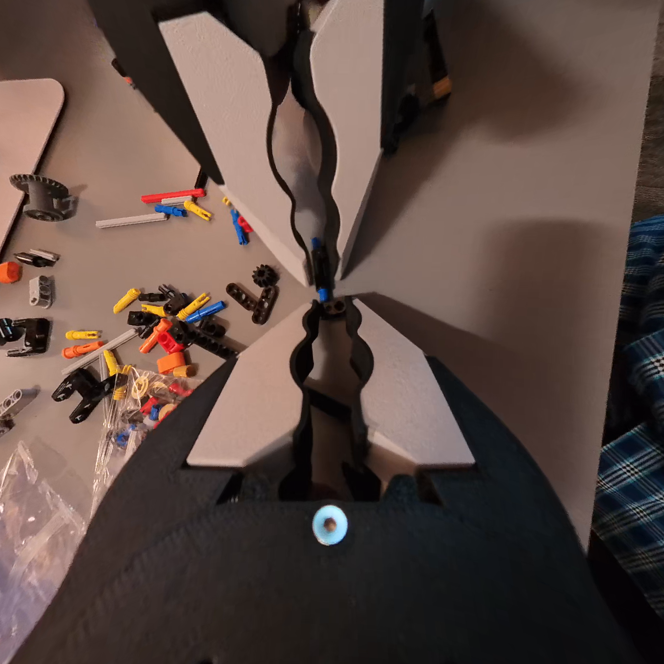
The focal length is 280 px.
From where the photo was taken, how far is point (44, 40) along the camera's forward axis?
263 millimetres

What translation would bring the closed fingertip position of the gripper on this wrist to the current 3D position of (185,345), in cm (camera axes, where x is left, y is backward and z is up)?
(8.6, -1.3, -2.4)

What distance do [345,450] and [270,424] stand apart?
0.260ft

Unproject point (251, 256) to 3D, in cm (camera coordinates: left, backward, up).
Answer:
(5.0, -17.2, 4.7)

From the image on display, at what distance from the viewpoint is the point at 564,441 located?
0.12 metres

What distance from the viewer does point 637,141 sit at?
0.466 feet

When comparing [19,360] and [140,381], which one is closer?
[140,381]

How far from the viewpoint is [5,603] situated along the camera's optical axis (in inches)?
5.99

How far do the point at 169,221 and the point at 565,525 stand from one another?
9.26 inches

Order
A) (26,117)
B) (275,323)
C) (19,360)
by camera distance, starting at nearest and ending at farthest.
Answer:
(275,323) → (19,360) → (26,117)

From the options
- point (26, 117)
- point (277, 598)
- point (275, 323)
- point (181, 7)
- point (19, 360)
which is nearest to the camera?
point (277, 598)

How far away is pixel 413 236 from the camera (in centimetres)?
15.5

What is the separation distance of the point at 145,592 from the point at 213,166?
112 mm

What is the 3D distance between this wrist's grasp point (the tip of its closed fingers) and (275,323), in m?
0.04

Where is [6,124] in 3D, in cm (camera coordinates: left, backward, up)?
(28.2, -24.1, 18.0)

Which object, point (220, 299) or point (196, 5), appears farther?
point (220, 299)

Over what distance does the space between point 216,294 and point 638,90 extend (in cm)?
25.7

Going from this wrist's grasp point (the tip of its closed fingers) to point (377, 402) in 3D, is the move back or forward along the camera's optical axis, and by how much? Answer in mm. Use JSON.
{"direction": "back", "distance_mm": 74}

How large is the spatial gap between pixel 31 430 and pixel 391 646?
0.793 feet

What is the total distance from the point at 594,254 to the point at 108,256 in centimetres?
28.9

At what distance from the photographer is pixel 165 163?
201 mm

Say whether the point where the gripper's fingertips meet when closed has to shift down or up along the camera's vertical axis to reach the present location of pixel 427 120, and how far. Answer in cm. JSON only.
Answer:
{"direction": "up", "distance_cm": 11.2}

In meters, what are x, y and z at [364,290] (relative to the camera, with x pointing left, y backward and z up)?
(-0.018, -0.154, 0.023)

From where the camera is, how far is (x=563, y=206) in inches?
5.62

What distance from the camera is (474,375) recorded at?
13.5cm

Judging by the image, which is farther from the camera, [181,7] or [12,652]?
[12,652]

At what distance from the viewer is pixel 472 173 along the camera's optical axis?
156mm
